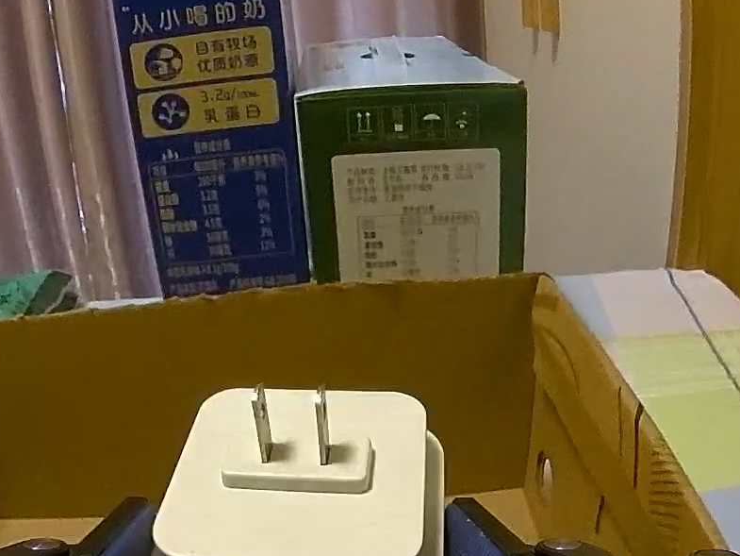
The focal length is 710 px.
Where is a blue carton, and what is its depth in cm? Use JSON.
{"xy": [205, 53], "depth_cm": 34.5}
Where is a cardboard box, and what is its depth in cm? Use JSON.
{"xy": [414, 134], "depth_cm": 35.5}
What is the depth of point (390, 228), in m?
0.38
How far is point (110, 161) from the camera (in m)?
1.32
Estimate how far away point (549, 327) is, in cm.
28.1
